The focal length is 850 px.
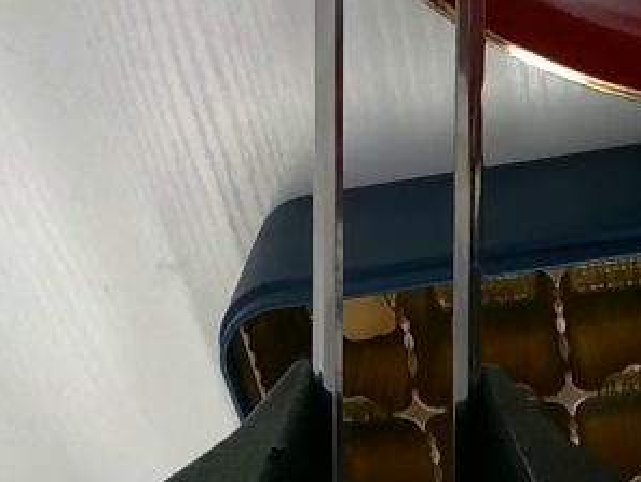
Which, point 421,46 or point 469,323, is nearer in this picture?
point 469,323

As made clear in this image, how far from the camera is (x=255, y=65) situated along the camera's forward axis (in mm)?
248

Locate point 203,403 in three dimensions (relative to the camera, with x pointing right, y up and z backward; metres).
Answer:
(-0.042, -0.059, -0.312)

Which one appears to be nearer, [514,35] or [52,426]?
[514,35]

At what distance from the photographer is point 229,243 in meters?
0.28

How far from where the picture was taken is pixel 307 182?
0.865 feet

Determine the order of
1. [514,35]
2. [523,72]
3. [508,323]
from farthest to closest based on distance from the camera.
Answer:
[508,323]
[523,72]
[514,35]

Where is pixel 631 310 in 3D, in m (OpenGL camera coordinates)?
(0.095, -0.021, -0.251)

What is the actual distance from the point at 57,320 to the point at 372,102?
137mm

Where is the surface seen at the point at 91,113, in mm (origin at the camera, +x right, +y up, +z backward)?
(-67, 38, -263)

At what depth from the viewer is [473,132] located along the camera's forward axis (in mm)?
147

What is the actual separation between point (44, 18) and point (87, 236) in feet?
0.23

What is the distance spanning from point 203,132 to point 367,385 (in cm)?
9.0

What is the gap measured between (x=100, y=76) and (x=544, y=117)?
13.0 centimetres

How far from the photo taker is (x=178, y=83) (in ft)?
0.83

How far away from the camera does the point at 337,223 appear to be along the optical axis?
15.7 cm

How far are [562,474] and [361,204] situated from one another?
16.3cm

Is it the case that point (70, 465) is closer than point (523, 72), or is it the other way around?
point (523, 72)

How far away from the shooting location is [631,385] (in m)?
0.28

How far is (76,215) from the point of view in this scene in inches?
11.06

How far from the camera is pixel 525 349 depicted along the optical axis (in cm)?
24.9

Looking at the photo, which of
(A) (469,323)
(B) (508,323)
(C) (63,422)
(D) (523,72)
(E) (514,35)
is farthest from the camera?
(C) (63,422)

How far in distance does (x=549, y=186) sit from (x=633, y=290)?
0.05 m
